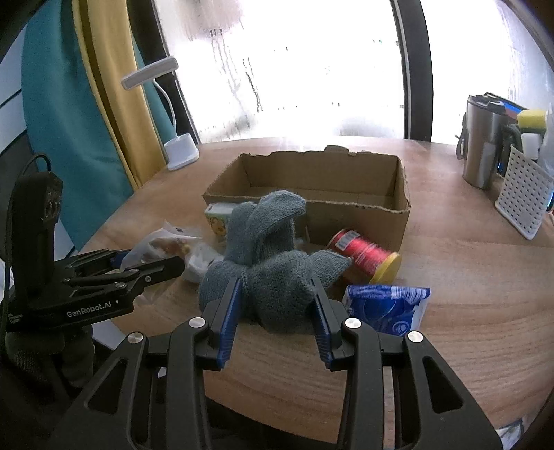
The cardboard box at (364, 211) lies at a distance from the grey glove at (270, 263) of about 121 mm.
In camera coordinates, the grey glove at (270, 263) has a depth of 116 mm.
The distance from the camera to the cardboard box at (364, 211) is 193 mm.
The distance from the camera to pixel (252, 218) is 138 mm.
